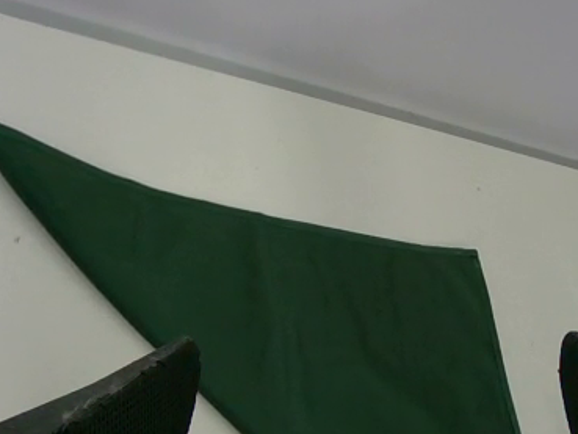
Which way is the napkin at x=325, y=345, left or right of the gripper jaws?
left
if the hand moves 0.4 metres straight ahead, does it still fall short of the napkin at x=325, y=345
no
